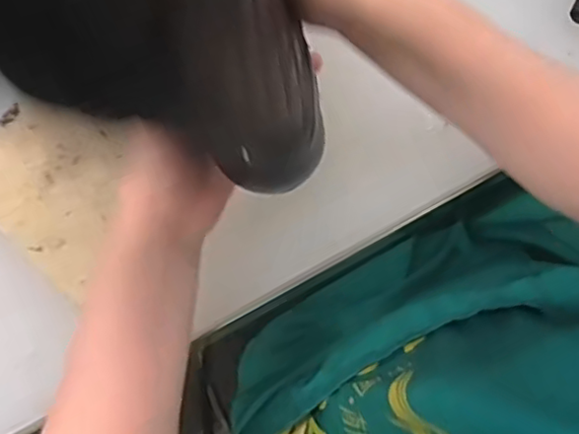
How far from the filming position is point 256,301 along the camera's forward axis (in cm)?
45.2

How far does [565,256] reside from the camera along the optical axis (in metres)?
0.51

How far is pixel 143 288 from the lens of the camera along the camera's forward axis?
35.9 cm

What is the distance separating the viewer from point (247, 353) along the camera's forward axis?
22.82 inches

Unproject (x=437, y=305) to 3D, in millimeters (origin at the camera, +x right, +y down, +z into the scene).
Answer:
(113, 65, 455)

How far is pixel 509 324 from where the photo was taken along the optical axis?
16.11 inches

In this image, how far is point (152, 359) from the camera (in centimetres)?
36.5

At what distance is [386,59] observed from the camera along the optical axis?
288mm

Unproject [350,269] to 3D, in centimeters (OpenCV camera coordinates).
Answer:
(5.2, 4.0, 49.6)

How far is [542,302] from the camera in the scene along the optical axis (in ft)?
1.40

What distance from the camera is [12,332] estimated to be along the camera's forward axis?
465 mm
